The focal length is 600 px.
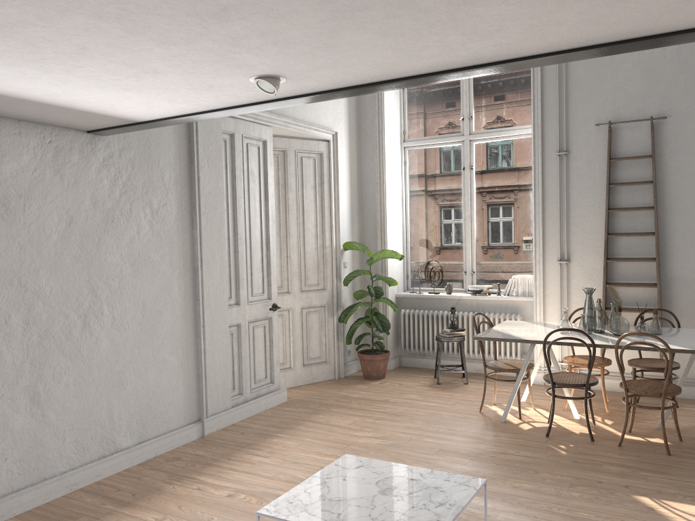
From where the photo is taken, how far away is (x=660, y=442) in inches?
186

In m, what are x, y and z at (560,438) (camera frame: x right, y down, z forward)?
(1.73, 1.40, 4.89)

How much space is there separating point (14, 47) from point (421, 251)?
594 cm

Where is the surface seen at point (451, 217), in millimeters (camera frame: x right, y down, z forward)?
(1310, -611, 7618)

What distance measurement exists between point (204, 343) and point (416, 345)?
10.2ft

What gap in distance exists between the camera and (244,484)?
4.13 meters

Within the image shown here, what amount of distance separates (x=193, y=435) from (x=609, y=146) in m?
4.87

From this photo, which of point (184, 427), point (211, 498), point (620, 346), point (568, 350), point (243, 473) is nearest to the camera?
point (211, 498)

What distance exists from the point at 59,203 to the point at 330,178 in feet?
11.7

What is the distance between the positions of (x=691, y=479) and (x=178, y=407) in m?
3.81

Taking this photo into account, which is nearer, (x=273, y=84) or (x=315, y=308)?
(x=273, y=84)

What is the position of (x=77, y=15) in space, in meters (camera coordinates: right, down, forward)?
(-0.93, -0.87, 2.08)

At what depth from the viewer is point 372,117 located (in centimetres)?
753

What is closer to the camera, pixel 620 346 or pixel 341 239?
pixel 620 346

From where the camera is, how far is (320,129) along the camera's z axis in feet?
22.3

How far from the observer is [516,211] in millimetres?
7211

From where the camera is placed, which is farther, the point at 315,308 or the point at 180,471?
the point at 315,308

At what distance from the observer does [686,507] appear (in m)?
3.61

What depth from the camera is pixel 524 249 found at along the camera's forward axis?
7182 millimetres

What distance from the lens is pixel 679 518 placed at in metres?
3.48

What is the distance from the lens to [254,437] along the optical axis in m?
5.11

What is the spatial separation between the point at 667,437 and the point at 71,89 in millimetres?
4917

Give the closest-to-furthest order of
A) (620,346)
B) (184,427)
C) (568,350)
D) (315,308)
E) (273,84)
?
1. (273,84)
2. (620,346)
3. (184,427)
4. (568,350)
5. (315,308)
